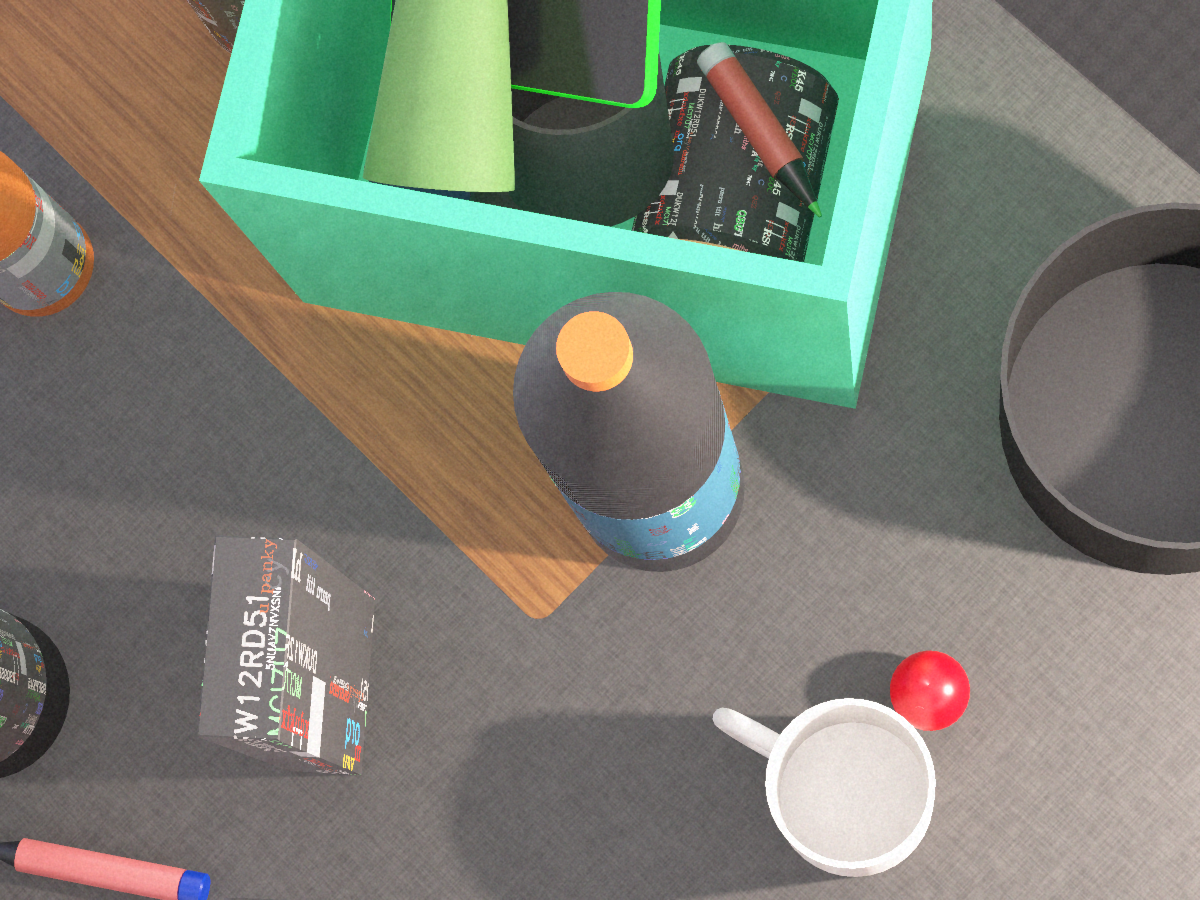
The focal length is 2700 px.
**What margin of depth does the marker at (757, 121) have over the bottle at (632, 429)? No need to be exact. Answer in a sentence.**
Along the viewing axis, the marker at (757, 121) lies beyond the bottle at (632, 429) by 0.2 meters.

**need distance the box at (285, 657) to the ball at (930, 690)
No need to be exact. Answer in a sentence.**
The box at (285, 657) and the ball at (930, 690) sit about 0.3 meters from each other.

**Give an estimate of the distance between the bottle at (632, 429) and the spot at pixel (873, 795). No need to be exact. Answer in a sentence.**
Measured in 3D, the distance from the bottle at (632, 429) to the spot at pixel (873, 795) is 0.3 meters.

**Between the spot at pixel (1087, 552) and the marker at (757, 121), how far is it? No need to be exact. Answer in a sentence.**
As the crow flies, the marker at (757, 121) to the spot at pixel (1087, 552) is 0.3 meters.

